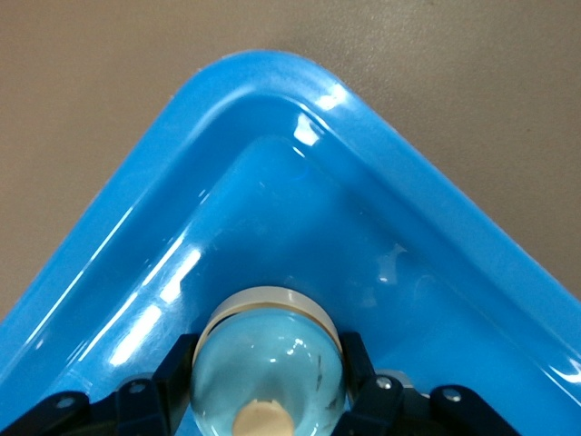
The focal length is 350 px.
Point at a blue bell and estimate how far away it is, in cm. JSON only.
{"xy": [270, 360], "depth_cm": 11.3}
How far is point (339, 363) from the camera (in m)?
0.123
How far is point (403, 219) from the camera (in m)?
0.128
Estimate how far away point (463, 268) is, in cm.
12.6
